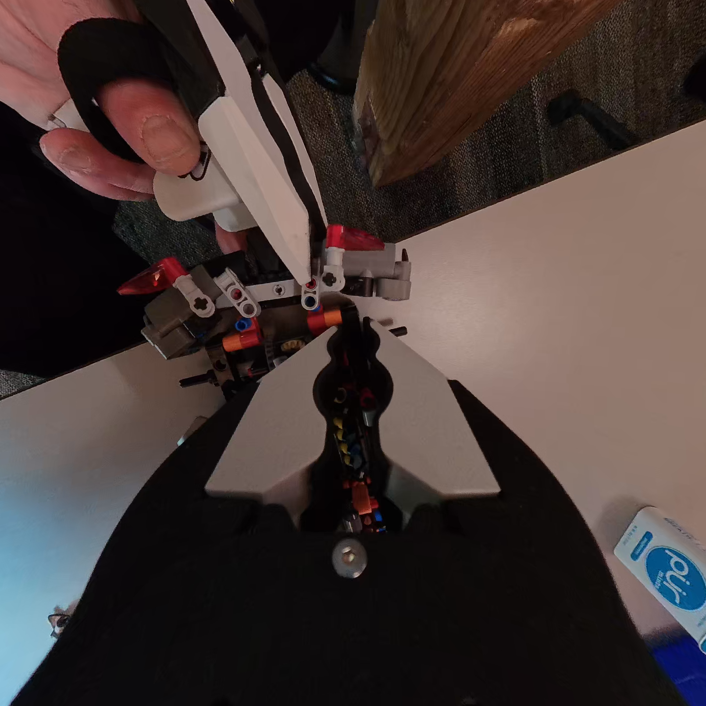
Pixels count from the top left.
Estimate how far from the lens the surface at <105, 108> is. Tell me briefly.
From where the picture was taken, the surface at <105, 108> is about 10.4 cm away.
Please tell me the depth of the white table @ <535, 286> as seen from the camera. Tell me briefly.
Measured from the camera, the white table @ <535, 286> is 16.7 cm away.
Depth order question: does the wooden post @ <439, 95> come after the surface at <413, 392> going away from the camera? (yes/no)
Yes
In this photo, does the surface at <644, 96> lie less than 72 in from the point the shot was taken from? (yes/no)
Yes
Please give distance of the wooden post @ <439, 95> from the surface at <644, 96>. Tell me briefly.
A string stretched from the wooden post @ <439, 95> to the surface at <644, 96> would measure 89.8 cm.
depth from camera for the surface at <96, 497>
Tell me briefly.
The distance between the lens and the surface at <96, 497> is 18.6 cm.
